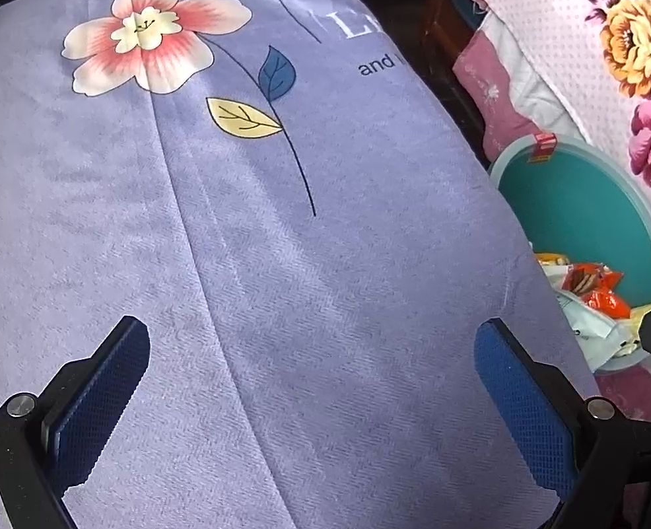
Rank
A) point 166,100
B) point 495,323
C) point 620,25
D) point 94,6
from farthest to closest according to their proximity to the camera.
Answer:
point 620,25 → point 94,6 → point 166,100 → point 495,323

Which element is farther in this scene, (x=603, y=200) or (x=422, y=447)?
(x=603, y=200)

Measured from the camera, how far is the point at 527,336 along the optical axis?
0.208 meters

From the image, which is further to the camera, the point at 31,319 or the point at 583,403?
the point at 31,319

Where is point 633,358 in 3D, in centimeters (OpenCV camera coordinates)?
(25.7, 8.8, 26.2)

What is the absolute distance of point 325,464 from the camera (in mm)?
174

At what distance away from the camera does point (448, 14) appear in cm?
70.9

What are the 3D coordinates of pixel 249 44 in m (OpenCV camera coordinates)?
(-0.059, -0.169, 0.276)

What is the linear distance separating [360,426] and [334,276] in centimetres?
7.8

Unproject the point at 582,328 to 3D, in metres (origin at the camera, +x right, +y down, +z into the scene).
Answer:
(0.197, 0.055, 0.266)

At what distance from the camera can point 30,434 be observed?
0.198ft

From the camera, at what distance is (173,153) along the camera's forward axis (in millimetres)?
230

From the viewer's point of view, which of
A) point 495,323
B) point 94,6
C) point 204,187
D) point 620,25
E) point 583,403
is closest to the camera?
point 583,403

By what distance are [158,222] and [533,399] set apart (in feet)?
0.652

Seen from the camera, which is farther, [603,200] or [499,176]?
[603,200]

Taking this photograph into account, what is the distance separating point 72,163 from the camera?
21.9 centimetres

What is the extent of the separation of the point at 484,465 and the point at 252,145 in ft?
0.736

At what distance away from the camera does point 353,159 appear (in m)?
0.242

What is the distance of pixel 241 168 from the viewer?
23.0 cm

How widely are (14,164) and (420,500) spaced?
31.9 cm

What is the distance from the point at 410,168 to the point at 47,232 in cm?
22.7

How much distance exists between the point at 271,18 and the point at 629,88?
0.432 m

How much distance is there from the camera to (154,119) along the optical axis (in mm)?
238
